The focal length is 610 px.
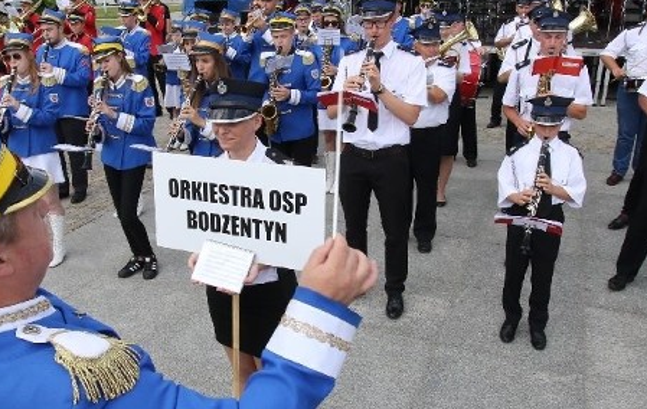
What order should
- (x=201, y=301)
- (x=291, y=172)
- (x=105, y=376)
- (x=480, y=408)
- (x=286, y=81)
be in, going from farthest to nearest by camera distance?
(x=286, y=81)
(x=201, y=301)
(x=480, y=408)
(x=291, y=172)
(x=105, y=376)

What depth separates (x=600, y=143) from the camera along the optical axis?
35.1 feet

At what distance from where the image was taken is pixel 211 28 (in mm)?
11292

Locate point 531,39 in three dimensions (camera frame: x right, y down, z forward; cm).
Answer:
(258, -201, 771)

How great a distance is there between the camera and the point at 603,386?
165 inches

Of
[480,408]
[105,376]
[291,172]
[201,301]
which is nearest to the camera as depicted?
[105,376]

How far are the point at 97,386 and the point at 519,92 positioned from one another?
6592mm

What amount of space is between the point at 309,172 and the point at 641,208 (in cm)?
436

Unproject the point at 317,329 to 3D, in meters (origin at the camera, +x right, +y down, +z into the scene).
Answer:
(-0.01, 0.28, 1.31)

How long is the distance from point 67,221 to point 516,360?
5903mm

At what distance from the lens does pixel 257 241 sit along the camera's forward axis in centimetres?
255

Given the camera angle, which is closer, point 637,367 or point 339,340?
point 339,340

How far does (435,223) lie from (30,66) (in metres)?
4.58

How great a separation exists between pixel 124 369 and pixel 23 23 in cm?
1121

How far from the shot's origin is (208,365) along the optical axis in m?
4.61

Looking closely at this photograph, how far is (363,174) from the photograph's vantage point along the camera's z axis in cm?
522

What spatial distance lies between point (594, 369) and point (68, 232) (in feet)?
20.0

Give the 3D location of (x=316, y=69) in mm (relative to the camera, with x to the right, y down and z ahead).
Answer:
(-77, -1620, 7694)

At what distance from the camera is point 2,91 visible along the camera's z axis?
6580 millimetres

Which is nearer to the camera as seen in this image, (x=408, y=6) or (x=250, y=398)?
(x=250, y=398)

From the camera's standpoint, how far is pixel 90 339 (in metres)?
1.29

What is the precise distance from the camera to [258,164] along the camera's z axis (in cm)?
245

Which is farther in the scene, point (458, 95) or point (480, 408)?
point (458, 95)
